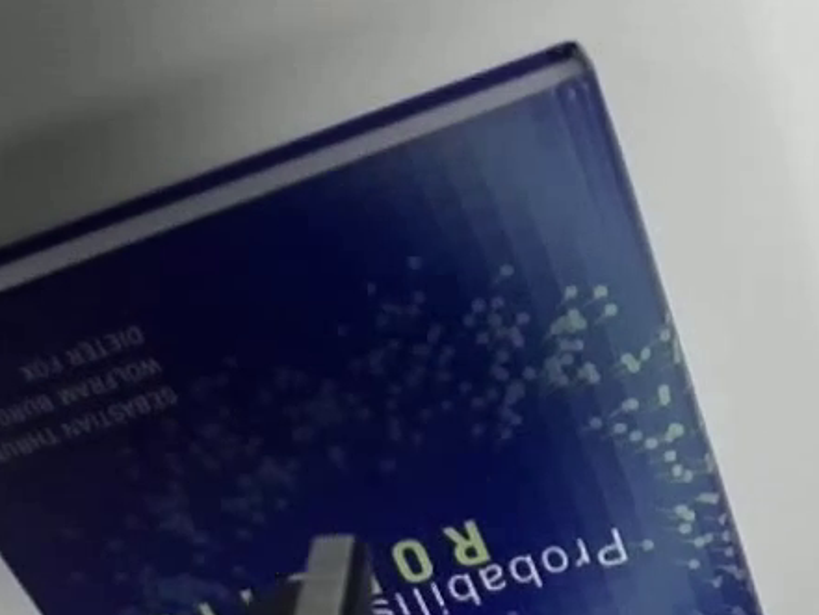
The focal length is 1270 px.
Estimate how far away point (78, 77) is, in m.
0.342
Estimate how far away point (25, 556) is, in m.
0.377
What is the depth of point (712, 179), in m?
0.358
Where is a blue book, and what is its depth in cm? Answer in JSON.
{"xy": [342, 342], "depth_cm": 34.3}
